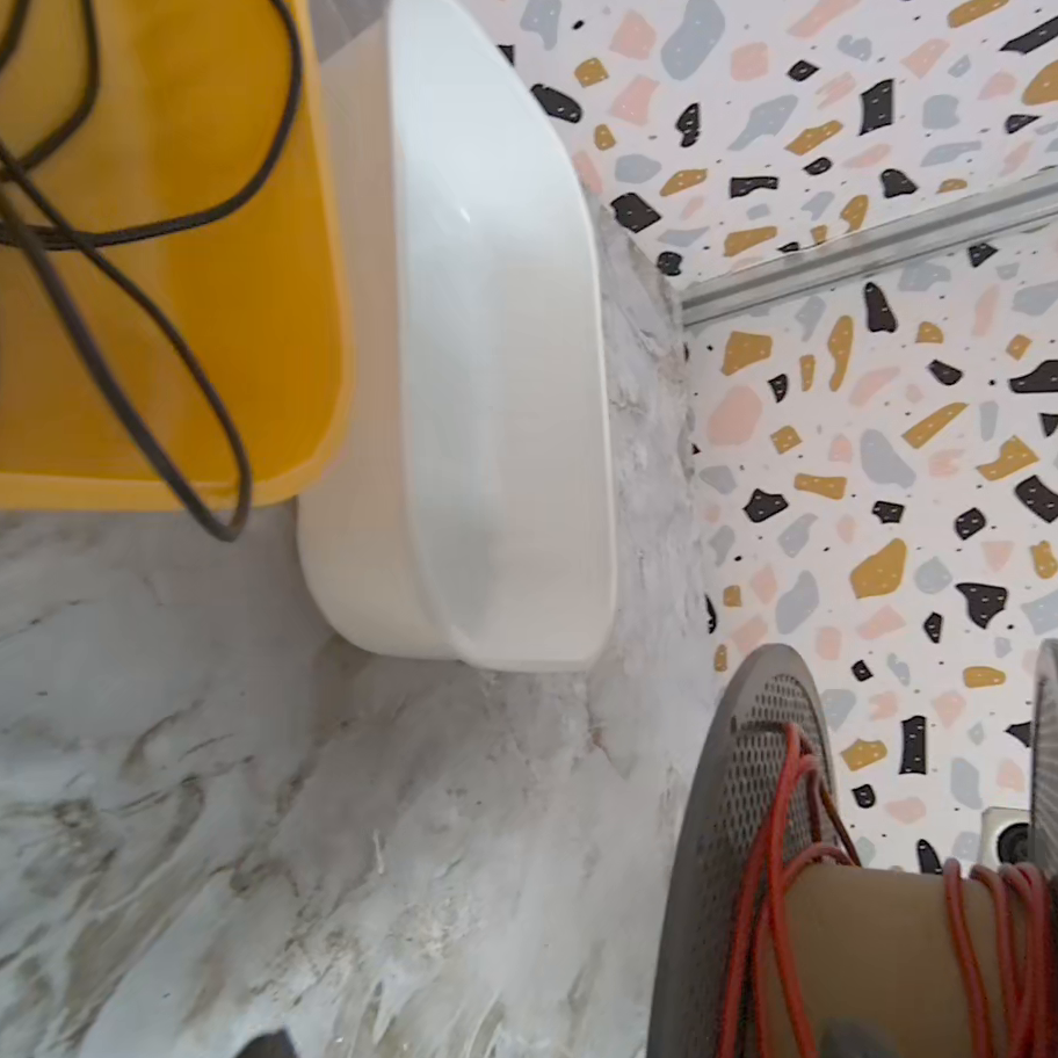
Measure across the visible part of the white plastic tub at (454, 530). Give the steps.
Actual size ~ 24.1 cm
Opposite edges: (457, 4), (457, 658)
Apparent size = 658 - 4 = 654 px
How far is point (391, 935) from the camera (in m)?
0.319
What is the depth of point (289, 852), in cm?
27.6
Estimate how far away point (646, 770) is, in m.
0.576
